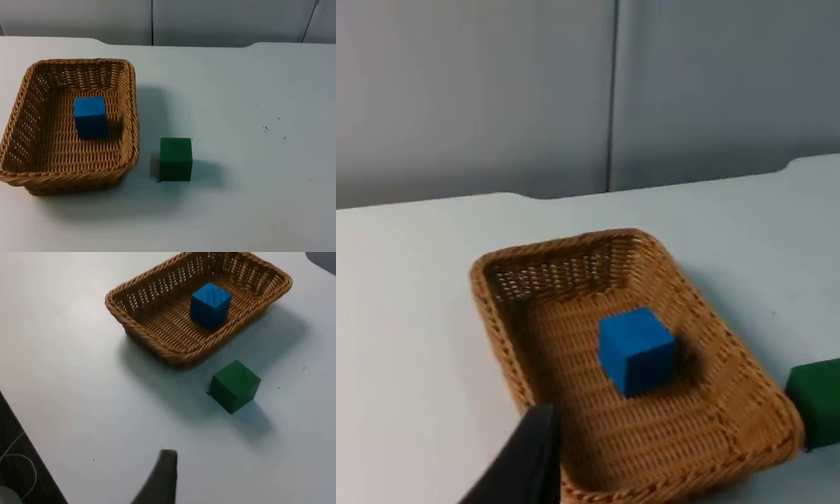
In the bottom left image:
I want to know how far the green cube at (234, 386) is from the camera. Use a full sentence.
Measured from the camera, the green cube at (234, 386) is 0.443 m away.

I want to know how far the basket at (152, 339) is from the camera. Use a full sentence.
Measured from the camera, the basket at (152, 339) is 0.468 m away.

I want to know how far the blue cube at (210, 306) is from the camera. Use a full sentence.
Measured from the camera, the blue cube at (210, 306) is 0.518 m away.

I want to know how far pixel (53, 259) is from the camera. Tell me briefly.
Measured from the camera, pixel (53, 259) is 0.686 m away.

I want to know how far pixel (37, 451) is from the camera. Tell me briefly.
Measured from the camera, pixel (37, 451) is 0.434 m away.

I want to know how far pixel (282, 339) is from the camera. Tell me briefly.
Measured from the camera, pixel (282, 339) is 0.569 m away.

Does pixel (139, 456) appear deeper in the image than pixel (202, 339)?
nope

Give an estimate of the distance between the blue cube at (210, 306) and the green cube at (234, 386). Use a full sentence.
The Euclidean distance from the blue cube at (210, 306) to the green cube at (234, 386) measures 0.152 m.

